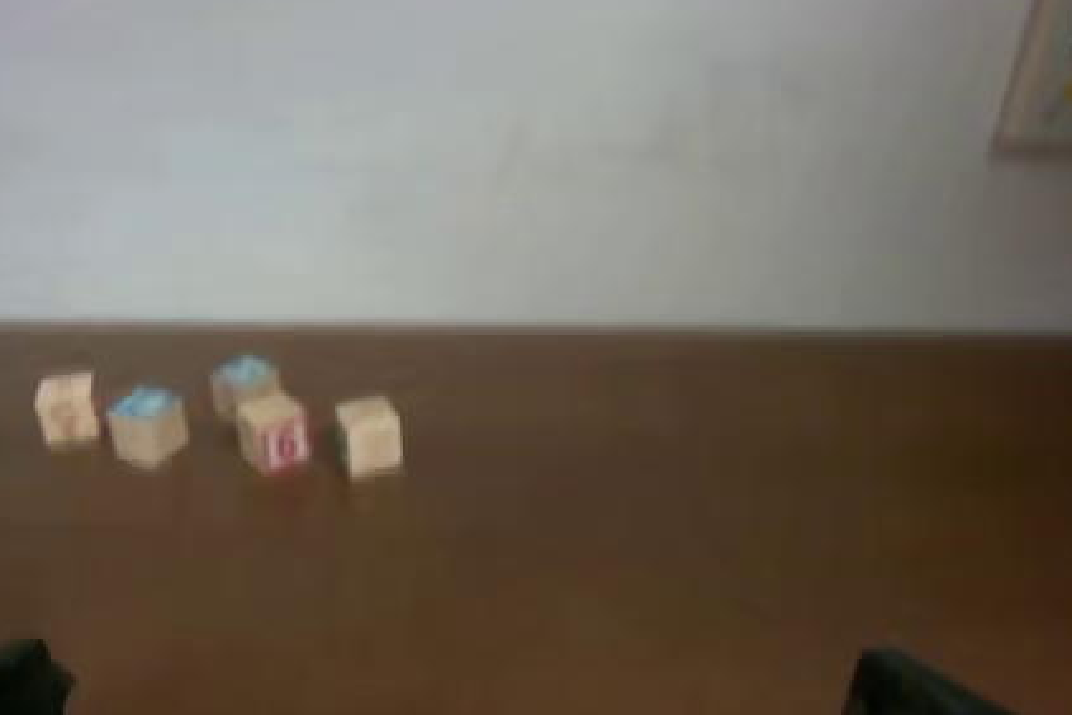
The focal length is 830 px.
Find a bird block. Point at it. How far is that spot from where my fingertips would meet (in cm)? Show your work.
Where the fingertips would meet: pixel (446, 684), depth ≈ 9.5 cm
Bird block: pixel (272, 422), depth ≈ 44.9 cm
Ahead = object depth - fingertip depth = 44.9 - 9.5 = 35.4 cm
Right of the fingertips ≈ -9.6 cm
Down from the fingertips ≈ -1.3 cm
Distance = sqrt(ahead^2 + right^2 + down^2) = sqrt(35.4^2 + (-9.6)^2 + (-1.3)^2) = 36.7 cm
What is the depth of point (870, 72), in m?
0.544
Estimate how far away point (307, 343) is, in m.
0.614
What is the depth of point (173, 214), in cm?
60.7
